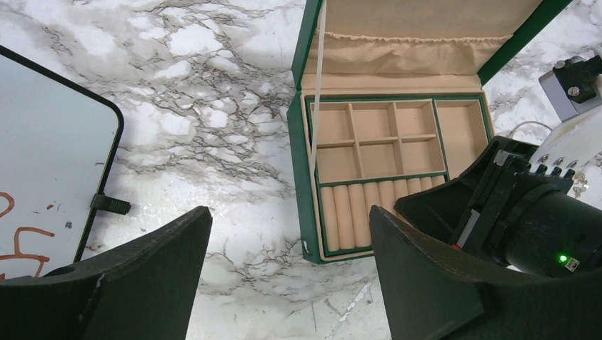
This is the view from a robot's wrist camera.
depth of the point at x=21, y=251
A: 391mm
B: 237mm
B
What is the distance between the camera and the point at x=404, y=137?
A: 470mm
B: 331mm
B
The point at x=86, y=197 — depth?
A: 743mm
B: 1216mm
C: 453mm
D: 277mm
D
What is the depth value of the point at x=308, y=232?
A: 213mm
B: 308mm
B
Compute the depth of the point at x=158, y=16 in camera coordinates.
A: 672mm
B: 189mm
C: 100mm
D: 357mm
D
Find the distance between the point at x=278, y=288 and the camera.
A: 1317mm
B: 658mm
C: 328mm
C
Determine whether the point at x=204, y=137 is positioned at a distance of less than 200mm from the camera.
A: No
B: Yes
A
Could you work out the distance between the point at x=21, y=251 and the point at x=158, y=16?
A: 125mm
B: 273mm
B
